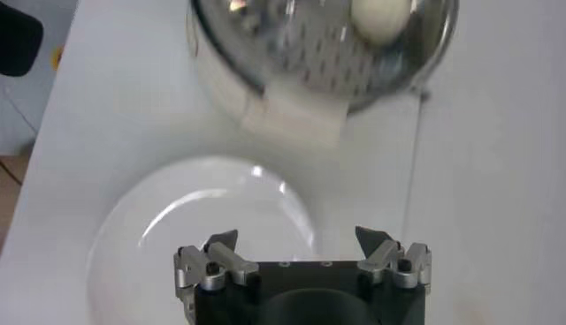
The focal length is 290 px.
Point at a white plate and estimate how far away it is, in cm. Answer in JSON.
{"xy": [209, 195], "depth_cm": 42.0}
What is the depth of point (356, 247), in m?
0.512
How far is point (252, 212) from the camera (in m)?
0.443
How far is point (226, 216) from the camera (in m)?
0.430
